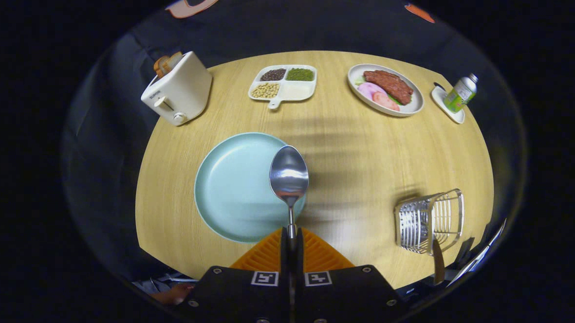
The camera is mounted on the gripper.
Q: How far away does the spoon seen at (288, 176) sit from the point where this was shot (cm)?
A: Roughly 15.2 centimeters
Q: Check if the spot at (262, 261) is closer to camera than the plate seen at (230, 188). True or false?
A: True
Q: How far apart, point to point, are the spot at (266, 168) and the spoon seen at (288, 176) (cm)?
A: Roughly 13.7 centimeters
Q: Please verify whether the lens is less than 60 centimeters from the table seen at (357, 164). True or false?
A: True
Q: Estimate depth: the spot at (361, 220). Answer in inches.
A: Roughly 9.1 inches
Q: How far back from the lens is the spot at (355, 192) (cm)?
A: Roughly 25.1 centimeters
